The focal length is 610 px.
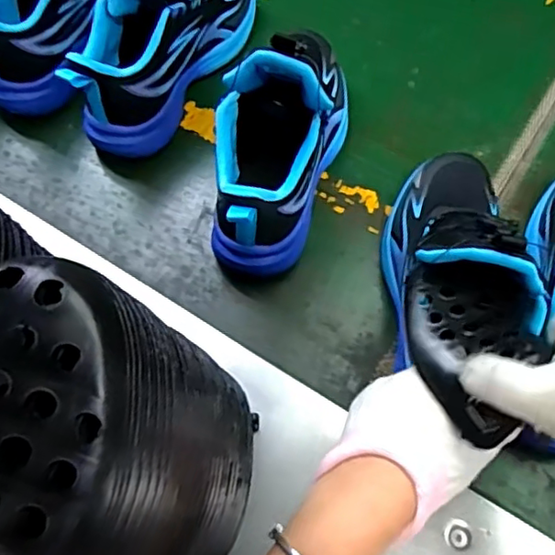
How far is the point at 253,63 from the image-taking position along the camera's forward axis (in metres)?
0.44

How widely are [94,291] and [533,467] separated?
374 millimetres

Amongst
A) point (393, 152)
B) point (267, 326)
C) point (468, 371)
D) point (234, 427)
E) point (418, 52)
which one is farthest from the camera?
point (418, 52)

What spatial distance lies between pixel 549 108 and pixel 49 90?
0.49 metres

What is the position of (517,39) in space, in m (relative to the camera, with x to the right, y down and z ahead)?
(0.261, -0.258, 0.642)

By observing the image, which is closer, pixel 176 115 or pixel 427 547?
pixel 427 547

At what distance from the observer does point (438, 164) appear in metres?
0.50

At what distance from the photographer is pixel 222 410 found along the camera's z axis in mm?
346

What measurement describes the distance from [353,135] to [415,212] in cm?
13.1

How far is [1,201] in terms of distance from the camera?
0.54 metres

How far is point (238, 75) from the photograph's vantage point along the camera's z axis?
17.36 inches

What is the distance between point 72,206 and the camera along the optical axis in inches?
22.20

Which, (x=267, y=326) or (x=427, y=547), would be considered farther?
(x=267, y=326)

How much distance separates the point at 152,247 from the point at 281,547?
11.76 inches

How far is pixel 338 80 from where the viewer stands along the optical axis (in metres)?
0.56

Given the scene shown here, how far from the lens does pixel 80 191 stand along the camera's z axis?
0.57 meters

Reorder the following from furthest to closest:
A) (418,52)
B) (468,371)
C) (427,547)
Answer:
(418,52)
(427,547)
(468,371)

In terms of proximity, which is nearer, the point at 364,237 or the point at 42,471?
the point at 42,471

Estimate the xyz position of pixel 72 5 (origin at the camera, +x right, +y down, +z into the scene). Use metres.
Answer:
(-0.190, -0.253, 0.570)

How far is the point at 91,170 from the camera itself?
58.6 centimetres

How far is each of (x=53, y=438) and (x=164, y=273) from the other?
13.06 inches

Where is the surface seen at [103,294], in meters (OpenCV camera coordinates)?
(-0.063, 0.006, 0.223)

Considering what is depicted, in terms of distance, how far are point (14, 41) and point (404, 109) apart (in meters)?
0.36
